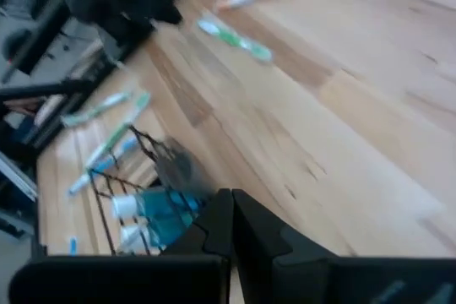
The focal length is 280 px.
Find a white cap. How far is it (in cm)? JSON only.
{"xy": [125, 203], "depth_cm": 25.9}
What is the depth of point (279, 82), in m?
0.321
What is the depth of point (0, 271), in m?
2.292
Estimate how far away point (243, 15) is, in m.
0.400
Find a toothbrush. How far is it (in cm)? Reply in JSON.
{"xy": [102, 150], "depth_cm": 47.9}
